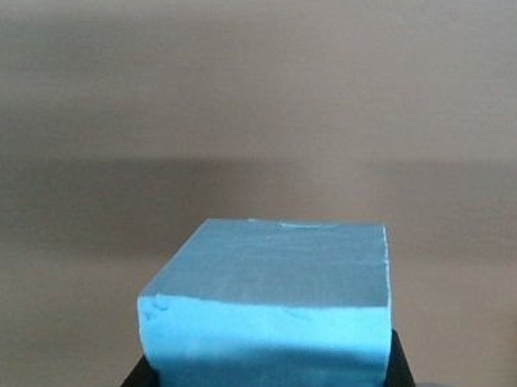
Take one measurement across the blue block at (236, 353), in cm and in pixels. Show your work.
Actual size ≈ 5.8 cm
Opposite edges: (145, 353), (388, 353)
Size in pixels = 388 - 145 = 243 px
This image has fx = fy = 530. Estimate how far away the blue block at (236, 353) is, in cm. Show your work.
Depth = focal length * actual size / size in pixels = 530 * 5.8 / 243 = 12.7 cm
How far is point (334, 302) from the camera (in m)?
0.12
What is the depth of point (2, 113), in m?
0.29
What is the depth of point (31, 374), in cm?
35.6
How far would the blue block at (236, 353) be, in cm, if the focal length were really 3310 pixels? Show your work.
Depth = focal length * actual size / size in pixels = 3310 * 5.8 / 243 = 79.0 cm
